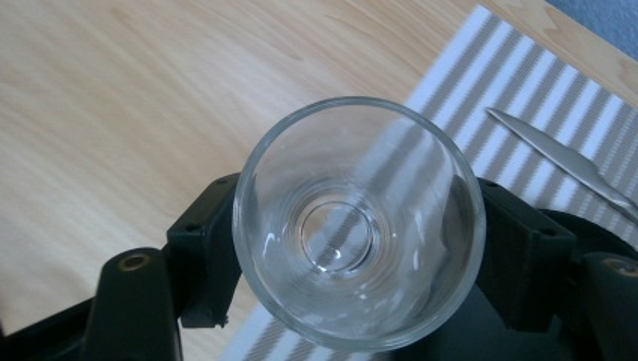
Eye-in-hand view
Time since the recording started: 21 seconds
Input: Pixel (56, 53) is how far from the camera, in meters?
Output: 0.25 m
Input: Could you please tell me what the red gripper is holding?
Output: The gripper is actually black, and it is holding a clear glass.
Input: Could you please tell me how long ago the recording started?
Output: 21 seconds ago
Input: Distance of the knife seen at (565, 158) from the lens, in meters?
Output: 0.26 m
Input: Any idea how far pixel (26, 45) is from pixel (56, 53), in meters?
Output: 0.02 m
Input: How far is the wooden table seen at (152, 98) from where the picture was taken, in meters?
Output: 0.25 m
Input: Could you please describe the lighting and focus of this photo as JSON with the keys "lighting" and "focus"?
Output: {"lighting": "soft and fairly even", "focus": "slightly soft, but objects are recognizable"}
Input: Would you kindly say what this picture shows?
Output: A black gripper holds a clear glass above a light wooden table with a striped placemat and a piece of metal cutlery on it.
